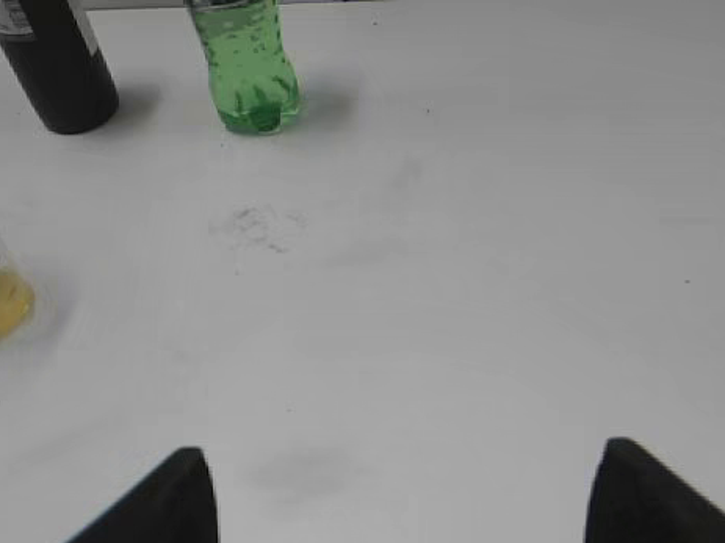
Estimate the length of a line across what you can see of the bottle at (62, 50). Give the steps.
True size ≈ 5.7 cm
Edge pixels: (17, 74), (92, 35)
Size in the image = √((92 - 17)² + (74 - 35)²) = 85 px
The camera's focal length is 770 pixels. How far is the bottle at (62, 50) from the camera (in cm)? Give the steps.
Depth = focal length × true size / size in the image = 770 × 5.7 / 85 = 51.6 cm
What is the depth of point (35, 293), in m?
0.464
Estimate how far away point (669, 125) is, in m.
0.518
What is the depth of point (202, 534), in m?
0.110
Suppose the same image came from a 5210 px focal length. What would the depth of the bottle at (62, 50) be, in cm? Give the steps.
Depth = focal length × true size / size in the image = 5210 × 5.7 / 85 = 349.4 cm
